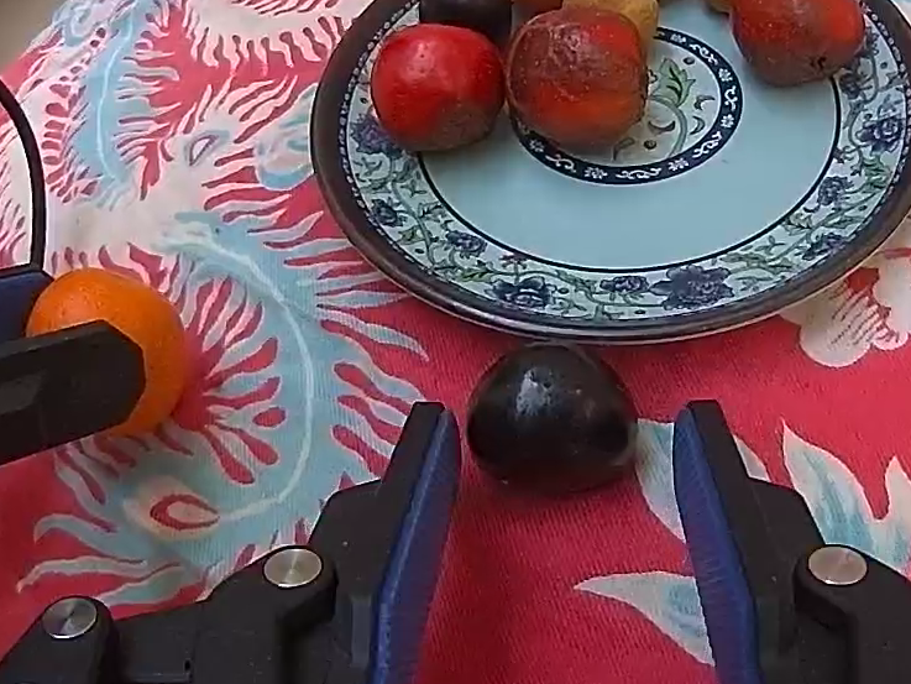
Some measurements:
Tapping the blue patterned plate at <743, 197> on its left edge sends it which way, away from the centre or toward the centre of the image?
away from the centre
Left or right: which direction should I push the blue patterned plate at <743, 197> to close its gap with the photo's centre line?
left
Suppose the gripper picks items starting from the bottom of the frame and working up. Which of the dark fruit at <551, 421> or the wrinkled red fruit at <434, 79> does it pick second?
the wrinkled red fruit
If a loop walks image rows from top to bottom, which of the dark fruit at <551, 421> or the wrinkled red fruit at <434, 79> does it hit last?
the dark fruit
